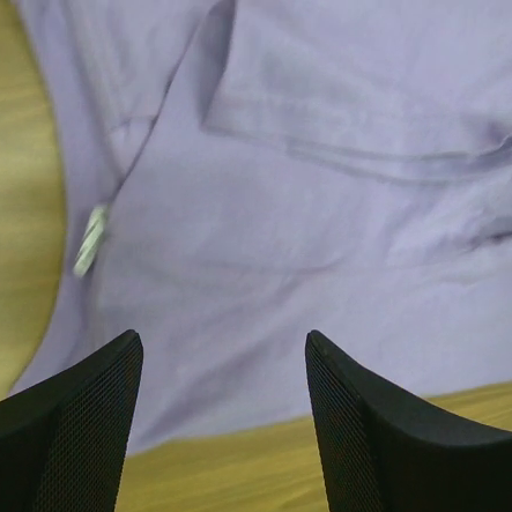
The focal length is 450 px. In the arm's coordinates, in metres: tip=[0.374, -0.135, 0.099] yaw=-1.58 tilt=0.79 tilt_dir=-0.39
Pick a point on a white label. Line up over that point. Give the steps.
White label: at (96, 222)
Going straight down, the gripper lands at: (174, 300)
Offset right in the picture ≈ -0.033 m
Offset up in the picture ≈ 0.038 m
Picture right, in the arm's axes = (cos(yaw), sin(yaw)) = (cos(-1.58), sin(-1.58)) = (-0.009, -1.000)
Picture up, in the arm's axes = (-sin(yaw), cos(yaw)) = (1.000, -0.009)
Move = offset right × picture right + offset up × picture up = -0.033 × (-0.009, -1.000) + 0.038 × (1.000, -0.009) = (0.038, 0.033) m
Goal = tip + move = (0.374, -0.135) + (0.038, 0.033) = (0.412, -0.102) m
Length of the move = √(0.038² + 0.033²) = 0.050 m
Lined up before moving (within 0.02 m)? 0.050 ≥ 0.02, so no
